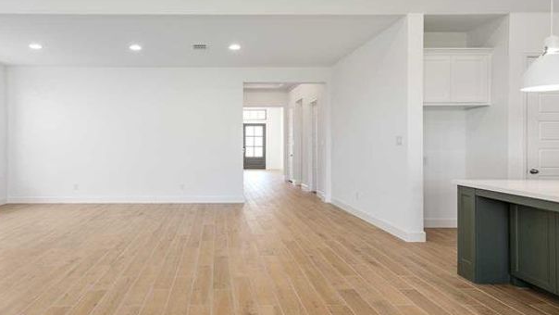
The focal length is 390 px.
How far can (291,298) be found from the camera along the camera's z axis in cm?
302

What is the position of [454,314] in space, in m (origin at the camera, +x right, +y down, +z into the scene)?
(1.18, 1.09, 2.94)

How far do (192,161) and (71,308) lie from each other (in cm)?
533

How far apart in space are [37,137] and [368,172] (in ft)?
20.7

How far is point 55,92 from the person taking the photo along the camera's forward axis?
7.19 m

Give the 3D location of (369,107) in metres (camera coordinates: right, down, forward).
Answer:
(1.31, -0.75, 6.21)

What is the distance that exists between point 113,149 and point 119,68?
1.66 m

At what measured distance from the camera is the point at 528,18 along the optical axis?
18.0 ft

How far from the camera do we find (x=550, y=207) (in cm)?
298

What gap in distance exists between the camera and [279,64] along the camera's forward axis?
302 inches

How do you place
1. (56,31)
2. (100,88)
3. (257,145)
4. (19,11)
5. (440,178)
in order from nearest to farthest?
(19,11)
(56,31)
(440,178)
(100,88)
(257,145)

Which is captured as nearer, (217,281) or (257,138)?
(217,281)

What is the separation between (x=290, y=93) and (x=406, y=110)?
25.5 ft

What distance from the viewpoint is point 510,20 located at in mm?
5430

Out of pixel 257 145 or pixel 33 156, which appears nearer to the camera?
pixel 33 156

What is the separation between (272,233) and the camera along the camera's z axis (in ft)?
17.1

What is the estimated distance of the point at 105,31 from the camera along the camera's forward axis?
5.19m

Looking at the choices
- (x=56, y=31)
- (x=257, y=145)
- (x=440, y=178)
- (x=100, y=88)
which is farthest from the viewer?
(x=257, y=145)

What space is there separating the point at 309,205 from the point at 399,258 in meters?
3.54

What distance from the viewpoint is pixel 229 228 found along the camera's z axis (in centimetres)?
546

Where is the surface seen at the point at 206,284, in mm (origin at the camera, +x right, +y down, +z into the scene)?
(-630, 1071, 3213)

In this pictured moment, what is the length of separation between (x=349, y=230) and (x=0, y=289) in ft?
13.9

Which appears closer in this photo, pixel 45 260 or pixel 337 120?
pixel 45 260
